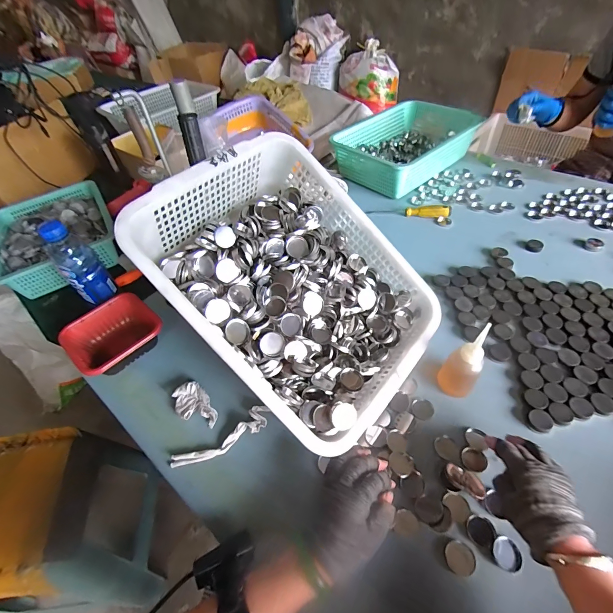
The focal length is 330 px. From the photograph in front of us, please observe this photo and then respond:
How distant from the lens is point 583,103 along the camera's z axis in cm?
96.0

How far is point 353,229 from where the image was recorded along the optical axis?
0.579 metres

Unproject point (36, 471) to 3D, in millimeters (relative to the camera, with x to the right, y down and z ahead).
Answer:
(-583, 355, 715)

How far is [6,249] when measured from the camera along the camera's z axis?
0.793 m

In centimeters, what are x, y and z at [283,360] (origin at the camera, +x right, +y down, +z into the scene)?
(-3.4, 8.1, 49.6)

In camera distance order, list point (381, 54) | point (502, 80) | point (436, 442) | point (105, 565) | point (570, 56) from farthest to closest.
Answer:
1. point (381, 54)
2. point (502, 80)
3. point (570, 56)
4. point (105, 565)
5. point (436, 442)

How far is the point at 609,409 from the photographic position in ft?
1.651

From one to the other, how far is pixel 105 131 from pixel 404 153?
3.064 feet

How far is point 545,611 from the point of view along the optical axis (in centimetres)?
36.5

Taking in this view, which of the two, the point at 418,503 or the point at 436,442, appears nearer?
the point at 418,503

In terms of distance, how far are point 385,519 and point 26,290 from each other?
85.5 centimetres

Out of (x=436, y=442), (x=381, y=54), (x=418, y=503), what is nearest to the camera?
(x=418, y=503)

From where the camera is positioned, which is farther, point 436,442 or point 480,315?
point 480,315

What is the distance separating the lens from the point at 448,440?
490mm

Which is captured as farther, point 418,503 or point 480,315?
point 480,315

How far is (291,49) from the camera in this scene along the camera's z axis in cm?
214.3

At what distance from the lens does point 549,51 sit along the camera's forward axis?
1.608 meters

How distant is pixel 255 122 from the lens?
1.104m

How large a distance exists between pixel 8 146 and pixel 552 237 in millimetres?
1470

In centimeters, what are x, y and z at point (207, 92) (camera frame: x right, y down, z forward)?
(-38.5, -83.5, 129.0)

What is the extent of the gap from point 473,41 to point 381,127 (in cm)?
130.1

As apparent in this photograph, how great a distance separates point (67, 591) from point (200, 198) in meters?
0.874

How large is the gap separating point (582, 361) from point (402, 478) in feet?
1.230
